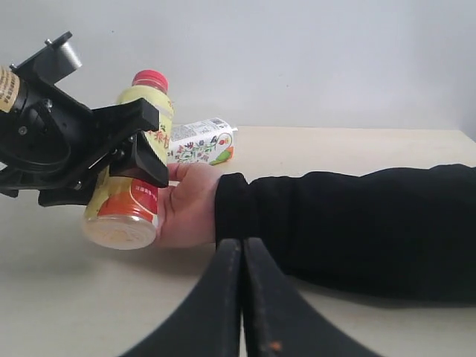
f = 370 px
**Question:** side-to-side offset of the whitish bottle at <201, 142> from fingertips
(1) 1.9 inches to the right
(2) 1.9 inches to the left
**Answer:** 2

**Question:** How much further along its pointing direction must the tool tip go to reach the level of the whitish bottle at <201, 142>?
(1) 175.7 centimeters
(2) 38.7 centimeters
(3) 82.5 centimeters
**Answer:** 2

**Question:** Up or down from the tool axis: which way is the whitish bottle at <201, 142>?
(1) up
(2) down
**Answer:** 2

